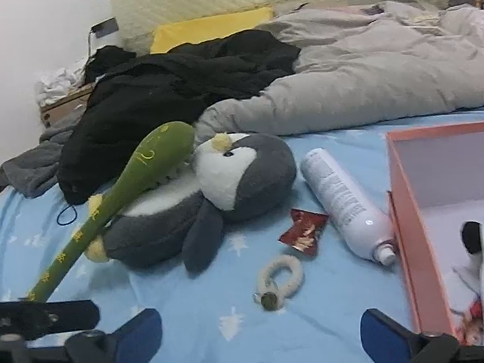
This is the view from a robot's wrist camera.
Q1. I'd like to know the width of the white spray can. Use meters.
A1. 0.053

Q2. How much is the distance from the grey penguin plush at <237, 176> to the white spray can at <366, 228>? Use meters.
A2. 0.182

